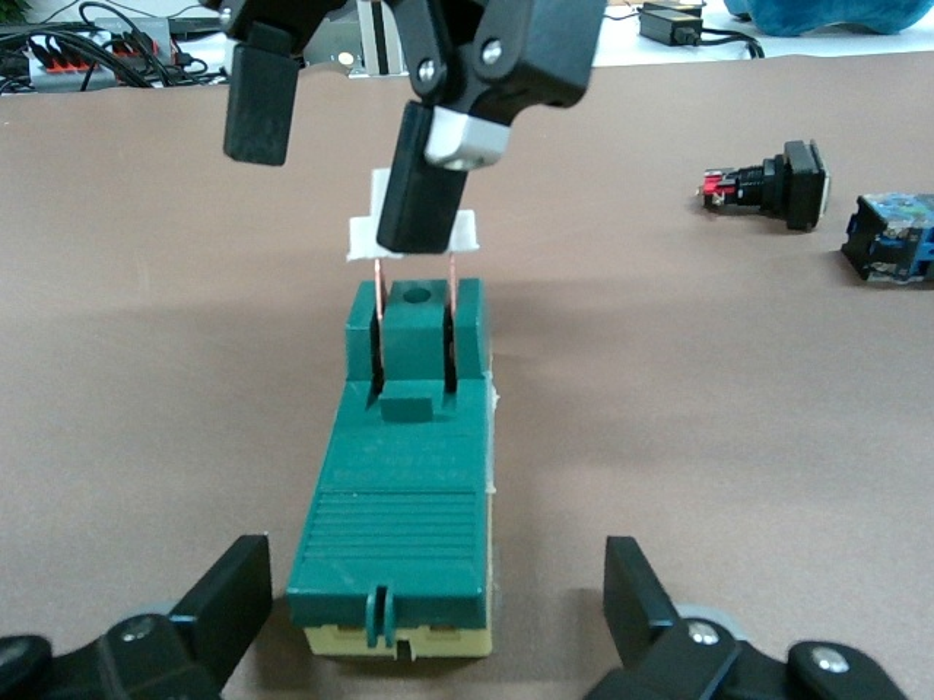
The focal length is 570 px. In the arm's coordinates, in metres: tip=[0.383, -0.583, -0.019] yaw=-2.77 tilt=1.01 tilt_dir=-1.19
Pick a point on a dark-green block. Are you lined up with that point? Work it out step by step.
Dark-green block: pixel (402, 496)
Where the gripper would land if it went straight down: (436, 569)
Offset right in the picture ~ -0.005 m
Offset up in the picture ~ -0.007 m (as if seen from straight overhead; perspective puts the point's pixel above the landing spot)
Picture right, in the arm's axes = (cos(yaw), sin(yaw)) = (cos(-2.77), sin(-2.77)) = (-0.932, -0.363)
Picture up, in the arm's axes = (-sin(yaw), cos(yaw)) = (0.363, -0.932)
Move = offset right * picture right + offset up * picture up = -0.005 * (-0.932, -0.363) + (-0.007) * (0.363, -0.932) = (0.002, 0.008) m
Target = tip + move = (0.383, -0.583) + (0.002, 0.008) = (0.385, -0.575) m
Length of the move = sqrt(0.002**2 + 0.008**2) = 0.008 m
Lined up (within 0.02 m)? 0.008 < 0.02, so yes
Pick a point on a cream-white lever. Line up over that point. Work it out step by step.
Cream-white lever: pixel (463, 234)
Where the gripper would land if it went straight down: (436, 569)
Offset right in the picture ~ 0.012 m
Offset up in the picture ~ 0.068 m
Picture right, in the arm's axes = (cos(yaw), sin(yaw)) = (cos(-2.77), sin(-2.77)) = (-0.932, -0.363)
Picture up, in the arm's axes = (-sin(yaw), cos(yaw)) = (0.363, -0.932)
Move = offset right * picture right + offset up * picture up = 0.012 * (-0.932, -0.363) + 0.068 * (0.363, -0.932) = (0.013, -0.068) m
Target = tip + move = (0.383, -0.583) + (0.013, -0.068) = (0.396, -0.651) m
Length of the move = sqrt(0.013**2 + (-0.068)**2) = 0.069 m
Lined up before moving (within 0.02 m)? 0.069 >= 0.02, so no
